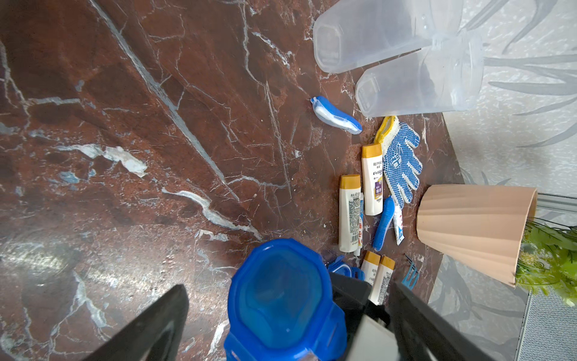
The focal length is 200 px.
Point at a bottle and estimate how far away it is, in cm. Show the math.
Position in the image: (349, 192)
Edges: (349, 252), (350, 174)
Span in pixels = √((350 - 349)² + (252 - 174)²) = 78 px
Real span ≈ 11.9 cm
Distance from the camera = focal length × real span / span in pixels = 200 × 11.9 / 78 = 30.5 cm
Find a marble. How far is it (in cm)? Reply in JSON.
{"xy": [171, 157], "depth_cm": 19.0}
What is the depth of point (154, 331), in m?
0.07
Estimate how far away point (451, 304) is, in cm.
69.3
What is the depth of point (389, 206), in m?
0.41
